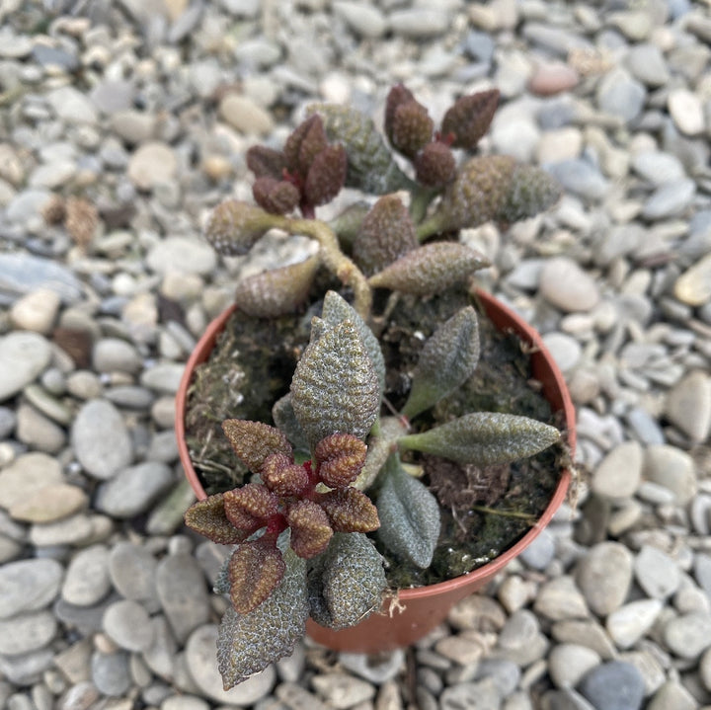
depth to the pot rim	232 mm
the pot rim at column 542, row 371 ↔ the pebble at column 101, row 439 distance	118 mm
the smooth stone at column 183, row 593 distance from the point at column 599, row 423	121 mm
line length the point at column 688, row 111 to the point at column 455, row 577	208 mm
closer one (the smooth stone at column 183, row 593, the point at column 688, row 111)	the smooth stone at column 183, row 593
